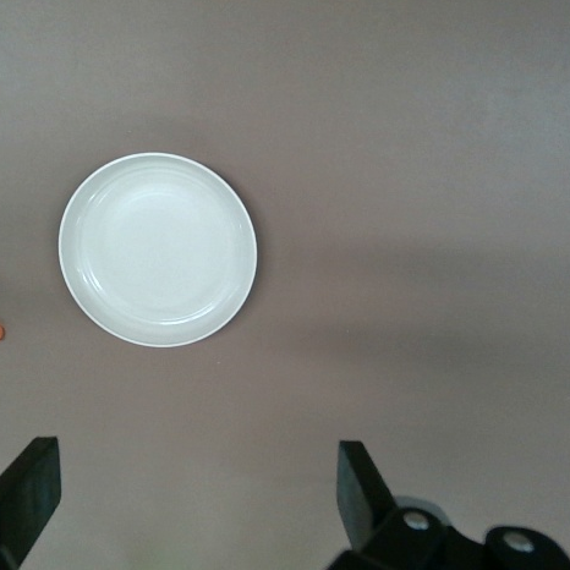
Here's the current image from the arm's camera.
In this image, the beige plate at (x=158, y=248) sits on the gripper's left.
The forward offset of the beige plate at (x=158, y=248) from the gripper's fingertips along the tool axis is 13 in.
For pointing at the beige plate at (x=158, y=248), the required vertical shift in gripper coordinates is up.
